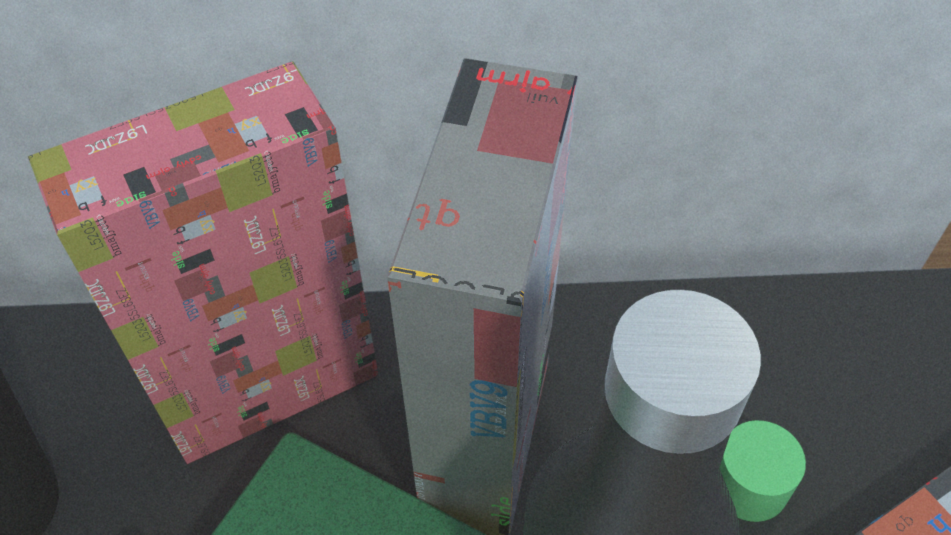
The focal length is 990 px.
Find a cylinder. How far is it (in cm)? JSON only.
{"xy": [761, 469], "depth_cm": 40.6}
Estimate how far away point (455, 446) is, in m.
0.352
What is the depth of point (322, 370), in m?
0.437
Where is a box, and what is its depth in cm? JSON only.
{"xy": [482, 287], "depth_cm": 27.1}
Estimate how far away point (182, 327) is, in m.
0.367
